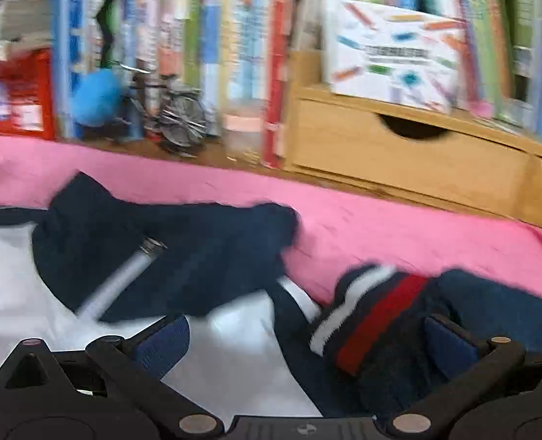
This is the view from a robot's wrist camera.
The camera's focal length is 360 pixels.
point 48,190 depth	32 centimetres
point 105,343 range from camera	8 centimetres
range to point 294,0	31 centimetres
direct distance point 105,343–point 492,111	39 centimetres
camera depth of point 156,216	24 centimetres
